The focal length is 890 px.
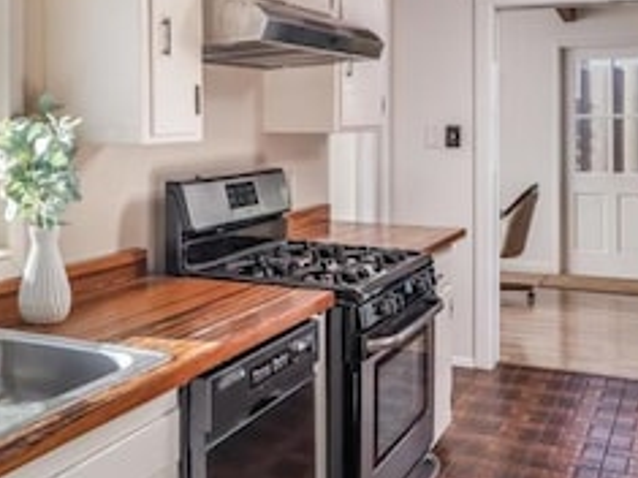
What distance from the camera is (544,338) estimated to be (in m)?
5.64

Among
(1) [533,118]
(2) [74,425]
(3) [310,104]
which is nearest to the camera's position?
(2) [74,425]

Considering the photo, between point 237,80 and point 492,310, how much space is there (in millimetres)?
2251

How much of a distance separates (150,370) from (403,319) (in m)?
1.17

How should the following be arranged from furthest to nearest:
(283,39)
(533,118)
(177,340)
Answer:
(533,118) → (283,39) → (177,340)

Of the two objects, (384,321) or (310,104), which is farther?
(310,104)

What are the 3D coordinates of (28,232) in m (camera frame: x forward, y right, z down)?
(2.33, -0.77, -0.02)

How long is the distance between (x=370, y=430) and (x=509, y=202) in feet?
18.0

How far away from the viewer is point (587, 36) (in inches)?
293

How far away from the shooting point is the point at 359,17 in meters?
3.74

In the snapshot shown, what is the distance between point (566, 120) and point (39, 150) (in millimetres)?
6310

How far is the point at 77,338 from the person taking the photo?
6.52ft

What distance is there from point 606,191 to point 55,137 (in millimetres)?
6379

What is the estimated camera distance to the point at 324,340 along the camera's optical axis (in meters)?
2.43

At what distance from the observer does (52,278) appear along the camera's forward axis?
2.12m

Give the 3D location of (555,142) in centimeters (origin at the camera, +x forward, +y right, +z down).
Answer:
(760, 200, -83)

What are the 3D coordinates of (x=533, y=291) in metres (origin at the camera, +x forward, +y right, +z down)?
(6.76, 1.60, 0.39)

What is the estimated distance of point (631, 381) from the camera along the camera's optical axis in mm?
4714

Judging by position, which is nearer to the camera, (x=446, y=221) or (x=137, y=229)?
(x=137, y=229)

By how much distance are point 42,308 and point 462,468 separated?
6.62 ft

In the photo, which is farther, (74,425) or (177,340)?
(177,340)

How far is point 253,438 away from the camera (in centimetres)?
209

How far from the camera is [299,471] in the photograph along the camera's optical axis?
7.55 feet
